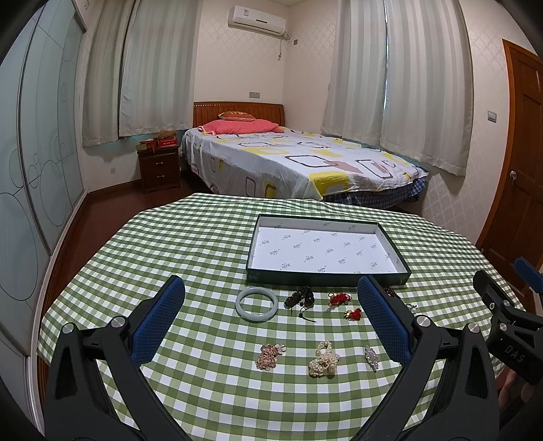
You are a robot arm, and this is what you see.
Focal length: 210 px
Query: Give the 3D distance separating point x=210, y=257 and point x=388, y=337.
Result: 395mm
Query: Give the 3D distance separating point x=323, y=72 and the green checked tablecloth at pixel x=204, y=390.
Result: 2863mm
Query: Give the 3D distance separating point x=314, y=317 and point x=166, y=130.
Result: 2455mm
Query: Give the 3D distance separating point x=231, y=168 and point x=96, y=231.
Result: 1271mm
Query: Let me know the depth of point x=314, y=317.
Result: 302mm
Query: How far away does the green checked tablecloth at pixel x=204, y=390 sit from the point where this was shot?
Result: 183mm
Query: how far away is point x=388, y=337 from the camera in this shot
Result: 71mm
